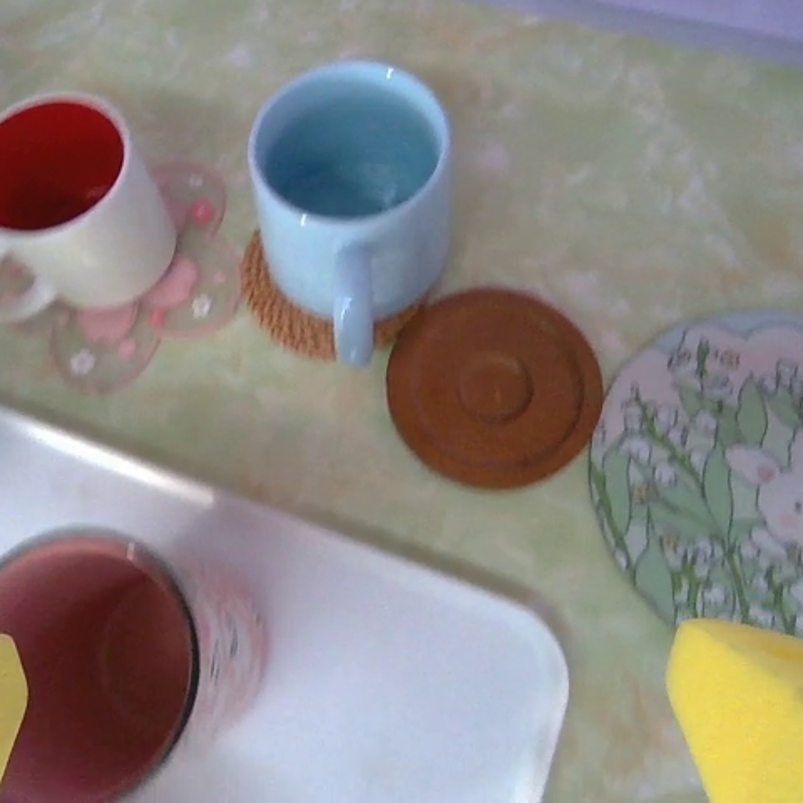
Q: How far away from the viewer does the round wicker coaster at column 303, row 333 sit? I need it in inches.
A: 14.2 in
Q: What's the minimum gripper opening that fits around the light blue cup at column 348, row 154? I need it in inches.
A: 3.5 in
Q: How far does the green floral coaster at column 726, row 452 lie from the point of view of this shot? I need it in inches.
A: 12.7 in
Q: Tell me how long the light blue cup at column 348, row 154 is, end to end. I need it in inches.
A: 5.6 in
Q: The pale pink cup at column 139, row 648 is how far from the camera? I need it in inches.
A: 12.2 in
